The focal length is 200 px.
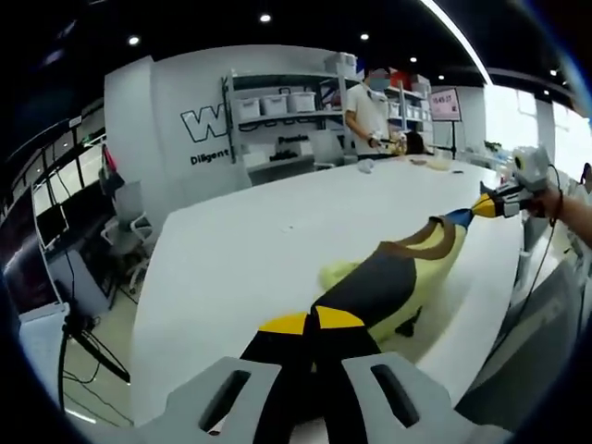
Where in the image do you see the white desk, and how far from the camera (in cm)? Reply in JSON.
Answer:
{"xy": [250, 249], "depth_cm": 51.3}

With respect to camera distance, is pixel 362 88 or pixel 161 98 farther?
pixel 161 98

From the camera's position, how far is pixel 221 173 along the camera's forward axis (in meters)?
1.10

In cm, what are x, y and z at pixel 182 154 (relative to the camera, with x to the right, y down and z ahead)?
(-154.3, -88.0, 212.9)

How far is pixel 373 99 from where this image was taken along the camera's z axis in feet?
4.43

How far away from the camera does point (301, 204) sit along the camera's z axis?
756mm

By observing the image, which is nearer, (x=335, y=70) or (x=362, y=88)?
(x=362, y=88)

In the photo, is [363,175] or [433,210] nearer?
[433,210]

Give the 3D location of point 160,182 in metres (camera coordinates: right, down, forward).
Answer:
(-1.726, -0.487, 1.937)

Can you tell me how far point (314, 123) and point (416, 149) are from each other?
5.850 ft

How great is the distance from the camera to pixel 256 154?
2.10 meters

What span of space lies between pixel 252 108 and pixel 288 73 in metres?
0.67

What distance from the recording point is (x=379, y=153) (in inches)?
59.60

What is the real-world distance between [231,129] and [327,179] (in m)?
1.94

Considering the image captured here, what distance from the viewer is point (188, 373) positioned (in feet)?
0.66

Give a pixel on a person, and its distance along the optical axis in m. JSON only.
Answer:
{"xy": [370, 102], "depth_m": 1.359}

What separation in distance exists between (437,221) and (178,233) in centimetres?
80.0

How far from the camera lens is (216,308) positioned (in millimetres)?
331

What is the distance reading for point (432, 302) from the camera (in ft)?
0.90
